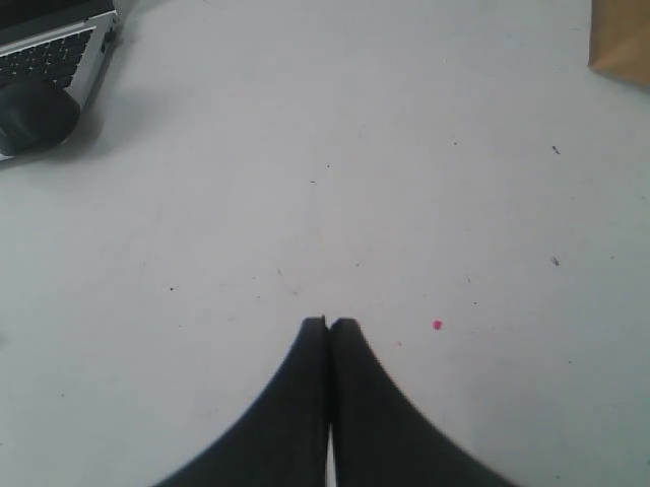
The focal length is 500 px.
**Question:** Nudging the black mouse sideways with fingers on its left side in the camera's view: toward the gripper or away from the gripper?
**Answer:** toward the gripper

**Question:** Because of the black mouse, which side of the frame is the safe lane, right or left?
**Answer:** right

